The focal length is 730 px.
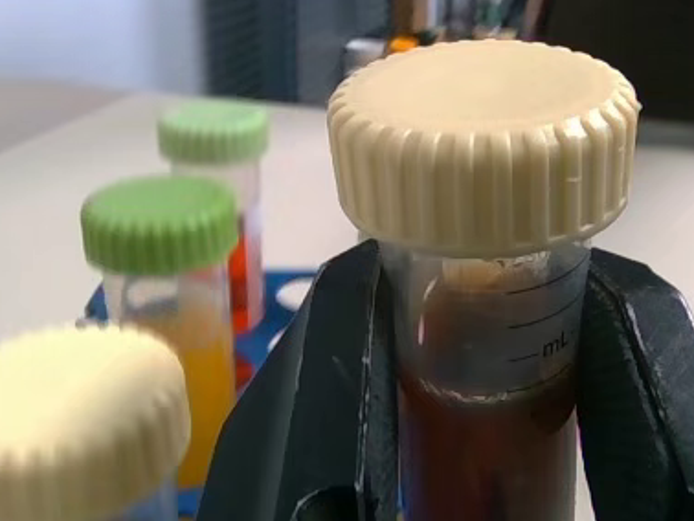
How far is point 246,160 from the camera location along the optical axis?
9.32 inches

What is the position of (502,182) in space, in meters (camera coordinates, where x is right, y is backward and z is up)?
(0.014, -0.065, 0.007)

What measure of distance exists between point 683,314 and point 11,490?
88mm

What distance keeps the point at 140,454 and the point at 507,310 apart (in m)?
0.06

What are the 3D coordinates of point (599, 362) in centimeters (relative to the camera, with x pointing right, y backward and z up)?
(2.7, -7.7, -1.1)

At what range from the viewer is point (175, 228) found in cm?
16.4

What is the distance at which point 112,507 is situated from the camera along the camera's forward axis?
0.351 ft

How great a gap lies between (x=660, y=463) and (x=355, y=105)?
44mm

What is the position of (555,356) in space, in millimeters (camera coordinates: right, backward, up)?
(23, -79, -11)

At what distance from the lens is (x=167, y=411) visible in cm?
11.0

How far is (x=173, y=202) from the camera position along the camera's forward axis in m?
0.17

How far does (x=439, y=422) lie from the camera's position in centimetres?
8.4

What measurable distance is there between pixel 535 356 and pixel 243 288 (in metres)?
0.19

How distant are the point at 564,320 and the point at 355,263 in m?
0.02

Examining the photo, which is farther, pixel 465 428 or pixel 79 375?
pixel 79 375

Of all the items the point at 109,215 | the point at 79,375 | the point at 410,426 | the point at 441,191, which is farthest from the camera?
the point at 109,215

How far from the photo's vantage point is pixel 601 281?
7.9cm

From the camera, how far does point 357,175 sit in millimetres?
73

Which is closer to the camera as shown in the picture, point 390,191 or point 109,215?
point 390,191

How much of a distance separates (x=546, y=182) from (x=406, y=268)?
19mm

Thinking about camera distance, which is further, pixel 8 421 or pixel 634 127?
pixel 8 421

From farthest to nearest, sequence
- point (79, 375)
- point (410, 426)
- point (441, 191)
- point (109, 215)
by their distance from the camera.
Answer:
point (109, 215)
point (79, 375)
point (410, 426)
point (441, 191)

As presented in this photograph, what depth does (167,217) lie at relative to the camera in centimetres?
16.5
